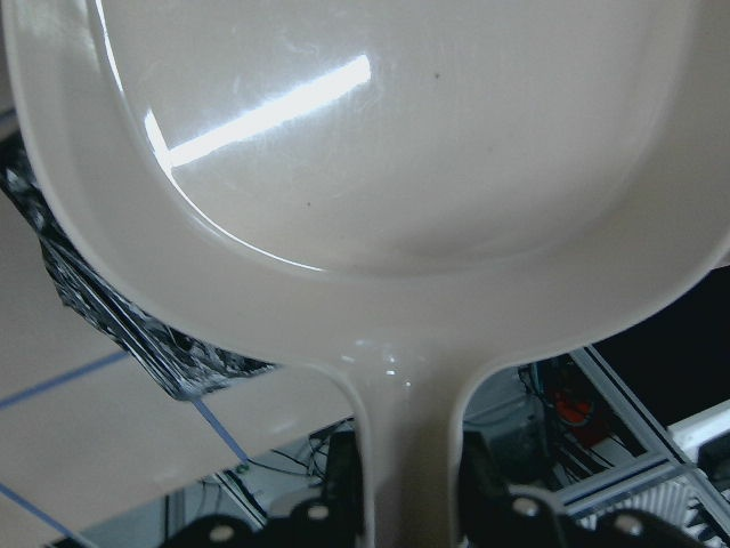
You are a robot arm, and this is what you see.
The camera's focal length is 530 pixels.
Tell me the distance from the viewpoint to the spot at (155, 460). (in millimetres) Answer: 623
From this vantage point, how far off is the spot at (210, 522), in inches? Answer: 4.1
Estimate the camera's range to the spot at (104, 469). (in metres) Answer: 0.609
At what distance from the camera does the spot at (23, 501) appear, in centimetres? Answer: 60.4
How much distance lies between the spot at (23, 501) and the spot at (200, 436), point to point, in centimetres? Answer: 21.2
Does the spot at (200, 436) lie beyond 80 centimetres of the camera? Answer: no
